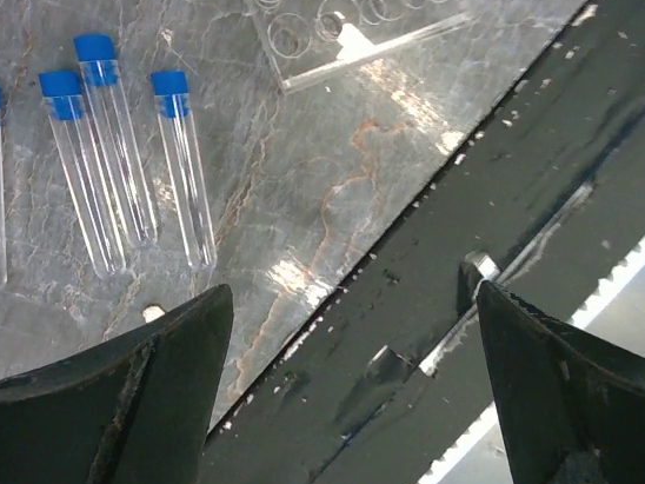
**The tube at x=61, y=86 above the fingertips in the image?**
Yes.

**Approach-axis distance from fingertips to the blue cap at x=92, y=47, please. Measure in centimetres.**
Roughly 8.0 cm ahead of the tips.

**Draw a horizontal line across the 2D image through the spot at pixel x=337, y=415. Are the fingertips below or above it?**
The fingertips appear above the spot at pixel x=337, y=415 in the 2D image.

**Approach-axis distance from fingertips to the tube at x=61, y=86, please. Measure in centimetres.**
Roughly 7.0 cm ahead of the tips.

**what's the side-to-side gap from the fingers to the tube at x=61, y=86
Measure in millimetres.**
It comes to 108 mm to the left.

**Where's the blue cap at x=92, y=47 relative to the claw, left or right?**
The answer is left.

